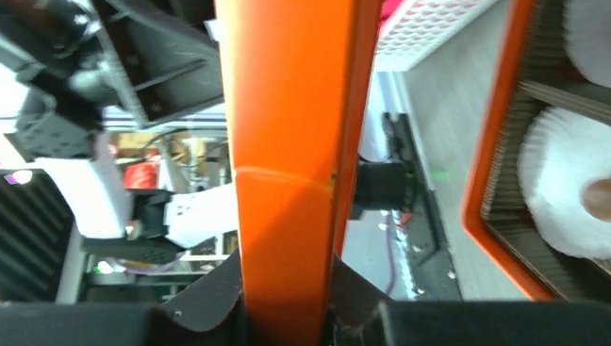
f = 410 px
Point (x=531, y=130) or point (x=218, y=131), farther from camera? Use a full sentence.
Between point (x=531, y=130) and point (x=218, y=131), the more distant from the lens is point (x=218, y=131).
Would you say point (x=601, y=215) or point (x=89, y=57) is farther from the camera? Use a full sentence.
For point (x=601, y=215) versus point (x=89, y=57), the deeper object is point (x=89, y=57).
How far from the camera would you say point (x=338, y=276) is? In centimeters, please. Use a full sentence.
Point (x=338, y=276) has a depth from the camera of 9.2 centimeters.
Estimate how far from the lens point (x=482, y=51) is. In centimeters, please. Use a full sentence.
Point (x=482, y=51) sits 39.0 centimeters from the camera.
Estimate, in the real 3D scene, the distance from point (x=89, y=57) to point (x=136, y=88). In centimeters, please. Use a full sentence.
As the crow flies, point (x=89, y=57) to point (x=136, y=88) is 10.2 centimeters.
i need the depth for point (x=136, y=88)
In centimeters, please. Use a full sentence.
The camera sees point (x=136, y=88) at a depth of 22.8 centimeters.
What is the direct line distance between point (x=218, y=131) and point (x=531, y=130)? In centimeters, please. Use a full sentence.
A straight line from point (x=218, y=131) to point (x=531, y=130) would be 61.4 centimeters long.
